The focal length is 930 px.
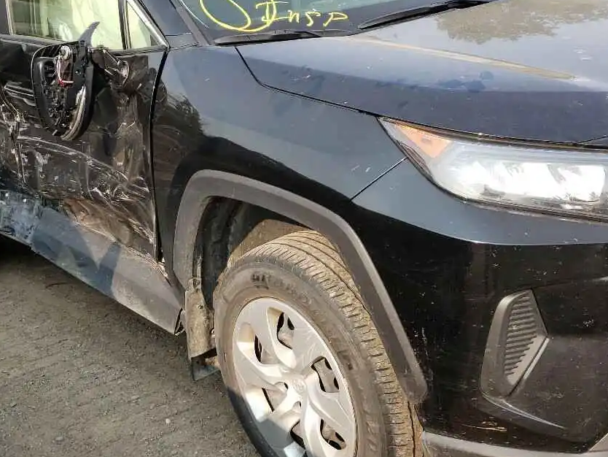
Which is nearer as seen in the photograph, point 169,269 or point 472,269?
point 472,269

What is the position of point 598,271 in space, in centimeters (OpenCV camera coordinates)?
(67, 10, 211)

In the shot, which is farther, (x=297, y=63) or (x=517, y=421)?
(x=297, y=63)

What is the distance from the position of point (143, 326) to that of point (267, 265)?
5.62ft

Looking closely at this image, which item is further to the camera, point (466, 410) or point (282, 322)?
point (282, 322)

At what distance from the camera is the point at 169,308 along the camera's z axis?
326 cm

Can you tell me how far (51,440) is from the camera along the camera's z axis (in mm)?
3448

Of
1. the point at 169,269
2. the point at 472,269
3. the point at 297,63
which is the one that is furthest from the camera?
the point at 169,269

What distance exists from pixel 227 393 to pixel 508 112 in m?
1.44

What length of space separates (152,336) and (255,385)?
4.16ft

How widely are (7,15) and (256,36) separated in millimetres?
1405

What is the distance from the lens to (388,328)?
7.76 ft

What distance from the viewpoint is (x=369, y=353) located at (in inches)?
95.9

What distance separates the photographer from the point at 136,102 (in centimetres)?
307

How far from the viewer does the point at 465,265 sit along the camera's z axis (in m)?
2.16

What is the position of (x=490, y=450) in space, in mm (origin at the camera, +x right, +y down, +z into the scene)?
(462, 548, 2319)

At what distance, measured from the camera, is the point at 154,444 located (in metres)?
3.34

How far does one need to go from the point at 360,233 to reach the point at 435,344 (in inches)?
12.9

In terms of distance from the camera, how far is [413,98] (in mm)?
2354

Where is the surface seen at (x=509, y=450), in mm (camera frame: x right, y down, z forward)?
(507, 542, 2300)

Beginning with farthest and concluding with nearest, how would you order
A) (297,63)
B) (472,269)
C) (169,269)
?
(169,269) → (297,63) → (472,269)

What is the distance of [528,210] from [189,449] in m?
1.65

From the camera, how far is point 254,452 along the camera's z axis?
322cm
